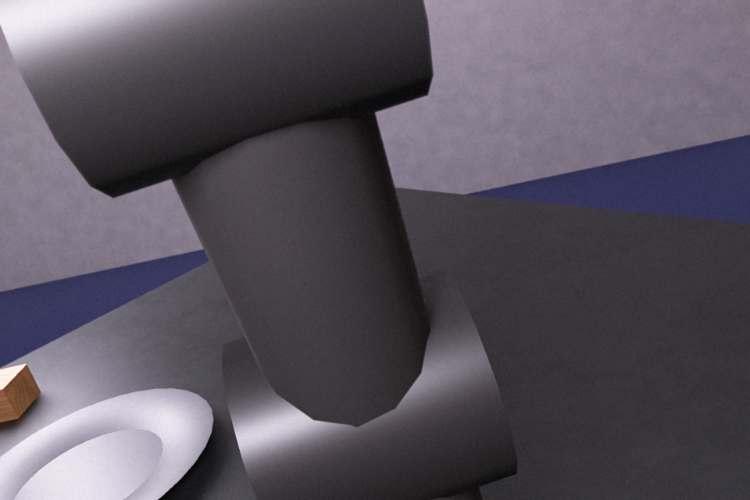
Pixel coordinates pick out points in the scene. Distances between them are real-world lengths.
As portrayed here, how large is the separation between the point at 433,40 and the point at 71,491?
2.733 metres

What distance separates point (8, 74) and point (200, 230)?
3748 millimetres

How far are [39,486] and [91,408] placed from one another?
0.102 metres

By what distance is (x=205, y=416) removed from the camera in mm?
722

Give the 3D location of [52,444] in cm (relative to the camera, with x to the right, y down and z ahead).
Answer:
(-29.9, 18.1, 76.8)

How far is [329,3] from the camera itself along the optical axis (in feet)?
0.707

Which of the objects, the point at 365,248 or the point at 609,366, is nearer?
the point at 365,248

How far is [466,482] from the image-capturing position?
34.8cm

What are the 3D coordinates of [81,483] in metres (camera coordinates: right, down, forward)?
(-0.248, 0.198, 0.699)

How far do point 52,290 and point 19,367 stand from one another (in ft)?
10.469

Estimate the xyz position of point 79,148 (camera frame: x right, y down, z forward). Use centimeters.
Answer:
(-8.0, -2.7, 22.4)

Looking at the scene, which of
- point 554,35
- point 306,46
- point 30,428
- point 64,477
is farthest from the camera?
point 554,35

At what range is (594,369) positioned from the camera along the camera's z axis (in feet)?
2.099

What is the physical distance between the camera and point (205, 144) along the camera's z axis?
0.238m

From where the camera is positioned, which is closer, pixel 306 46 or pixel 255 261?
pixel 306 46

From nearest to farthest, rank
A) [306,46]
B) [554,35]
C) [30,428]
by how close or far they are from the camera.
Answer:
[306,46], [30,428], [554,35]

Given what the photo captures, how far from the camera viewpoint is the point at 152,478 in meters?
0.666

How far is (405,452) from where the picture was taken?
328 millimetres

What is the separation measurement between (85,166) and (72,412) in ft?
2.228

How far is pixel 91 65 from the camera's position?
211 millimetres

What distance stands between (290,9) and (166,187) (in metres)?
3.596

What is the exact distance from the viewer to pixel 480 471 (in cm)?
34.1
